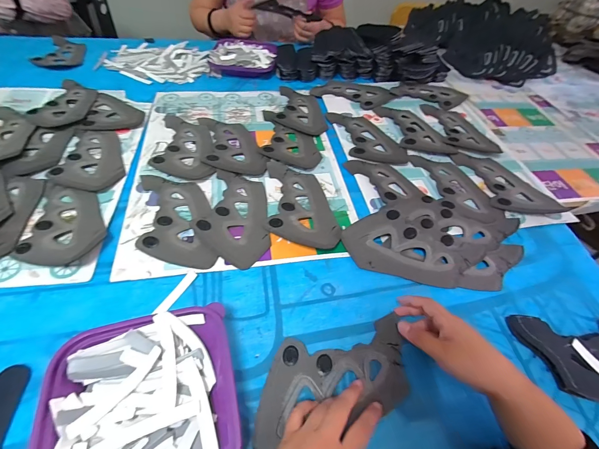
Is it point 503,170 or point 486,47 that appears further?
point 486,47

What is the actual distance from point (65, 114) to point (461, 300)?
867 millimetres

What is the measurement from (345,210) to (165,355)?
1.165ft

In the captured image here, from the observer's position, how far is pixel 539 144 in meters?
0.756

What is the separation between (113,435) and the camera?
0.974ft

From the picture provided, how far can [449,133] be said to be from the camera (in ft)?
2.380

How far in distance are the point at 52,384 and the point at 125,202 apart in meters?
0.293

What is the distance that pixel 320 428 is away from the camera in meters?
0.284

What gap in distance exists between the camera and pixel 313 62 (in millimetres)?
836

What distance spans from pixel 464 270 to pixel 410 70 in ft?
2.061

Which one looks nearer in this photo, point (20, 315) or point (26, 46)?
point (20, 315)

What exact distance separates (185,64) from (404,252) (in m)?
0.796

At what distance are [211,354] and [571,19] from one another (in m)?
1.844

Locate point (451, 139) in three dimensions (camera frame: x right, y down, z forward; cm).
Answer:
(36.1, -20.3, 70.7)

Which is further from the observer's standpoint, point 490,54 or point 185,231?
point 490,54

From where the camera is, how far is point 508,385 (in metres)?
0.305

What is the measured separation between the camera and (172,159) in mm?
586

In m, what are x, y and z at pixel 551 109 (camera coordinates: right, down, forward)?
(0.762, -0.349, 0.903)

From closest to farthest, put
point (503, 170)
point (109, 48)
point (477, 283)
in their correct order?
point (477, 283) < point (503, 170) < point (109, 48)

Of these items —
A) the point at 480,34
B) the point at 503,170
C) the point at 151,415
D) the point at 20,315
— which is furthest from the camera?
the point at 480,34

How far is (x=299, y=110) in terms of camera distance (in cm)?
73.2

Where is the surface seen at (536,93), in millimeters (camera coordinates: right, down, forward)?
(752, -415, 948)

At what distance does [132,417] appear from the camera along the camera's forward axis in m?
0.308
